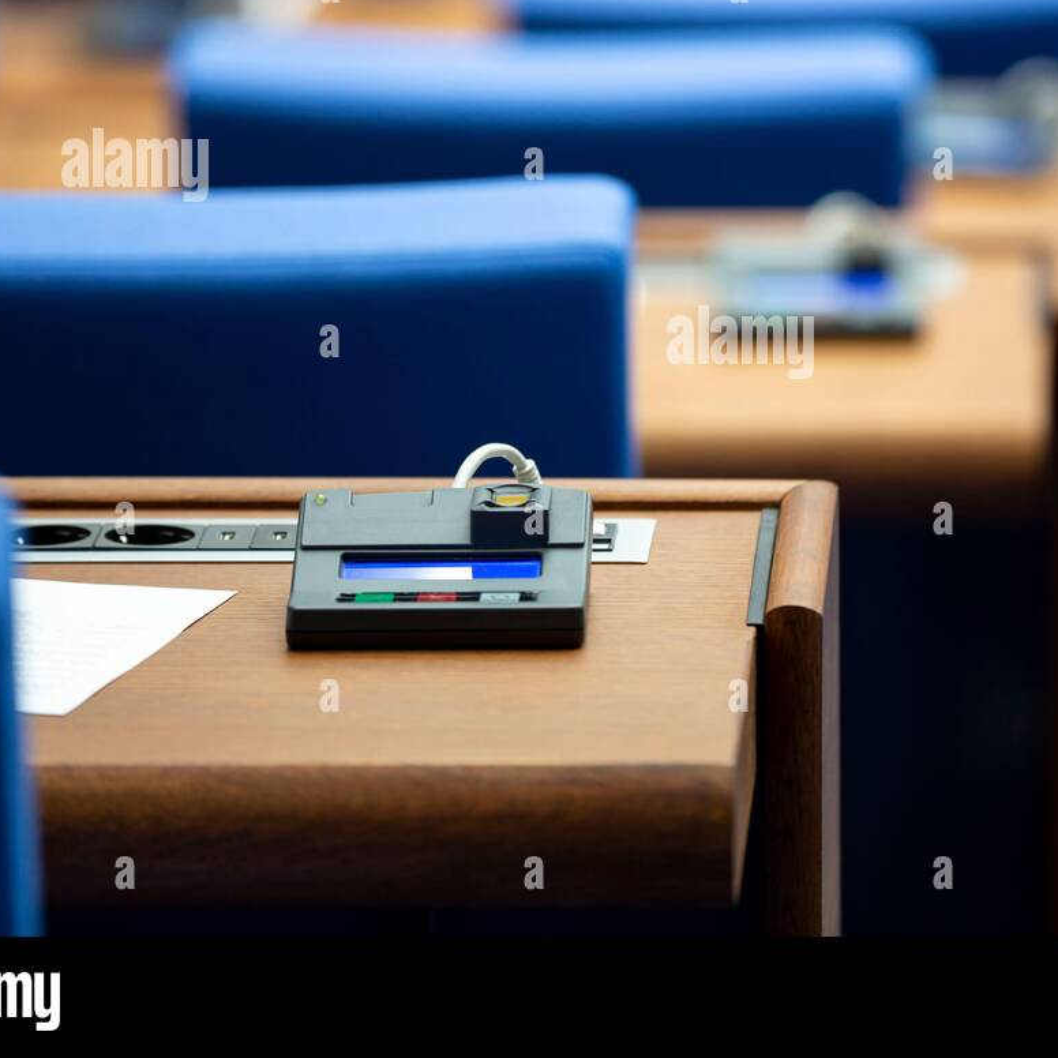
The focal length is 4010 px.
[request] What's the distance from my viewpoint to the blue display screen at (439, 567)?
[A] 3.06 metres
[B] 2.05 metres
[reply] [B]
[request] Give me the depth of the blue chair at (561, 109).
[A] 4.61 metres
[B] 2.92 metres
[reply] [B]
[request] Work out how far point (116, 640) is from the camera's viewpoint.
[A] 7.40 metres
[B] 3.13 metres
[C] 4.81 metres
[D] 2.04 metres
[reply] [D]
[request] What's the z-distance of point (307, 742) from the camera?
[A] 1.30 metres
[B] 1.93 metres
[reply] [B]
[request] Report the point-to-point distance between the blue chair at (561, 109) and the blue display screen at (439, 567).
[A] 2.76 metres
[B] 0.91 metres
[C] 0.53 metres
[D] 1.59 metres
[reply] [B]
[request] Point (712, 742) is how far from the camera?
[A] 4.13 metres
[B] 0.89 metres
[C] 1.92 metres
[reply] [C]
